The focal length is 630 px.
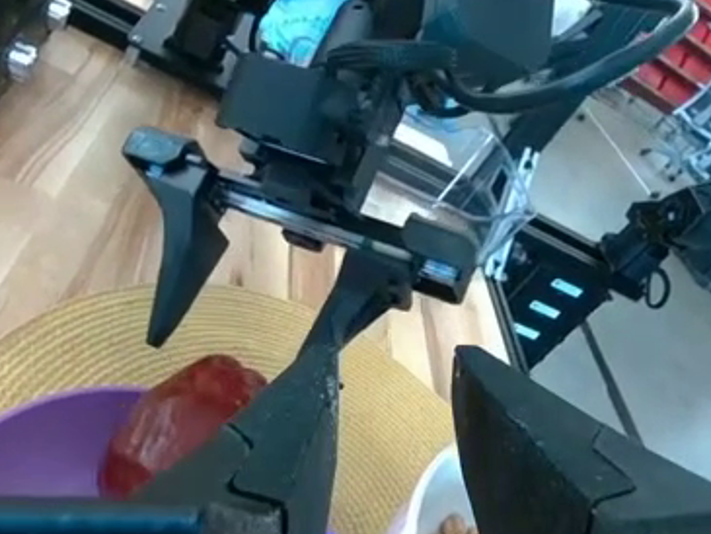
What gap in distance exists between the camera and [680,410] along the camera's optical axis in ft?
8.95

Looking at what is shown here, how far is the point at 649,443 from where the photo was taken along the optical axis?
2393mm

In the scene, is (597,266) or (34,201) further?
(597,266)

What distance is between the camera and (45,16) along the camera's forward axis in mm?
536

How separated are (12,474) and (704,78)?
6039 mm

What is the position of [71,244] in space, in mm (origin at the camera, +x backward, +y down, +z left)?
(-418, -15, 190)

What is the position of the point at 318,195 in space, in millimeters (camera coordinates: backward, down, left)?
(-300, -34, 18)

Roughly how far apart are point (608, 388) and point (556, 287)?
1923 millimetres

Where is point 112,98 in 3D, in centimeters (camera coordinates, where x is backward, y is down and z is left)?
(-56.9, -15.3, 22.2)

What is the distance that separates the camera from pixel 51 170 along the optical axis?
462mm

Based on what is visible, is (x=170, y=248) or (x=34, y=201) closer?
(x=170, y=248)

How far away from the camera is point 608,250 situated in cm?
86.5

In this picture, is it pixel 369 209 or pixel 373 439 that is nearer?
pixel 373 439

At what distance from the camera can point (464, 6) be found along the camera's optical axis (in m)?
0.23

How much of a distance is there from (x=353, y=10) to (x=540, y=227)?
1.938 ft

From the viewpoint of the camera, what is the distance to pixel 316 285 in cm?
52.7

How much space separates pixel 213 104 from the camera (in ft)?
2.17

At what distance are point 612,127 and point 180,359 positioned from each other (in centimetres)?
557.9

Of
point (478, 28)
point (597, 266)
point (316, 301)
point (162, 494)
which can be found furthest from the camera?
point (597, 266)

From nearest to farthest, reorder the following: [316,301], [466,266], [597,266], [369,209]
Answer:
[466,266] < [316,301] < [369,209] < [597,266]

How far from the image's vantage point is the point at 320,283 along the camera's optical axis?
0.53 metres

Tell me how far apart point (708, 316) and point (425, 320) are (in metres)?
3.82

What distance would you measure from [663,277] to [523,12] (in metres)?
0.74
